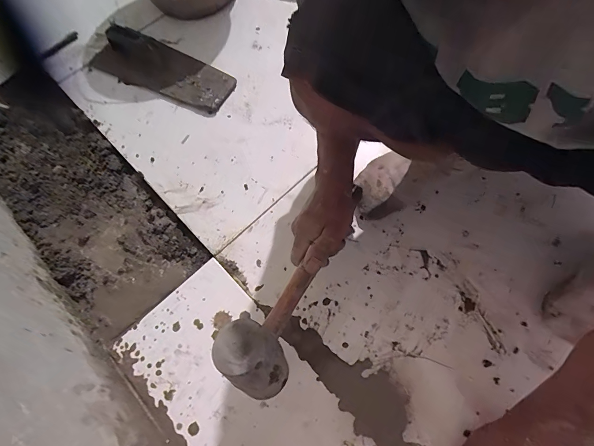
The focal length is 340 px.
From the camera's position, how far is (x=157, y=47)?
2.174 ft

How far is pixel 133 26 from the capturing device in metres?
0.70

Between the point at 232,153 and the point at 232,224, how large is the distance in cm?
13.2

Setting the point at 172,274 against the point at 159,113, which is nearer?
the point at 172,274

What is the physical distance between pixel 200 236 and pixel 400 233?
0.31m

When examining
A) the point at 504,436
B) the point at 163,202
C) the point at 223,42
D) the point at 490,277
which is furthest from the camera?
the point at 223,42

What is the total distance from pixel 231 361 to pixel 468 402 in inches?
12.68

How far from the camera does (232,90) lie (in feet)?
2.11

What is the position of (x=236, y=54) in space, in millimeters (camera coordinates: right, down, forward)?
(-118, -331, 676)

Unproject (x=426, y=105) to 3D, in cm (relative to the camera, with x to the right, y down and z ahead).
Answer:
(9.5, -8.6, 25.3)

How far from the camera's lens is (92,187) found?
59.5 centimetres

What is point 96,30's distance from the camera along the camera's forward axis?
2.332ft

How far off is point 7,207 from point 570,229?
2.953 feet

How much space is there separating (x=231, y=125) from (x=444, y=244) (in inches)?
16.14

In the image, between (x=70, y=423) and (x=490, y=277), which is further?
(x=490, y=277)

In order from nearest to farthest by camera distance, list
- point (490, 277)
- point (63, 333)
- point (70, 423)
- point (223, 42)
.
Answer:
1. point (70, 423)
2. point (63, 333)
3. point (490, 277)
4. point (223, 42)

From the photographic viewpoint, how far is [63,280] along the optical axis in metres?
0.52

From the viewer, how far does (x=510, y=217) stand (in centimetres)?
53.7

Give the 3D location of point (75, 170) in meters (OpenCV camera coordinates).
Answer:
(-0.393, -0.093, 0.611)

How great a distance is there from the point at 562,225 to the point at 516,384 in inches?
9.84

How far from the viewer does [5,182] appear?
1.968 ft

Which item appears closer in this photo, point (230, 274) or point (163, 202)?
point (230, 274)

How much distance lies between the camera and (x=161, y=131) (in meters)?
0.61
